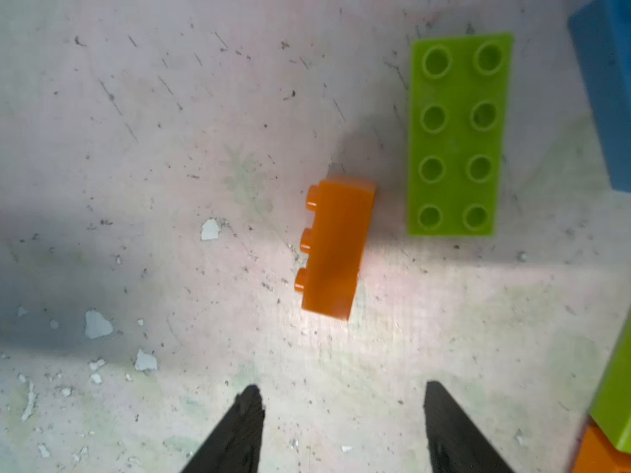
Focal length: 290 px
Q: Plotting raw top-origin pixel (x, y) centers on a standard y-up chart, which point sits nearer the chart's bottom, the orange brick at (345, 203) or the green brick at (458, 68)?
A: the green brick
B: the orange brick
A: A
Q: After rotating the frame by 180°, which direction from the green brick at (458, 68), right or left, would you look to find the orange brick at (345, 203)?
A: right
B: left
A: A
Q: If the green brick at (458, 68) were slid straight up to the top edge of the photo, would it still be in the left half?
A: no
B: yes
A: A
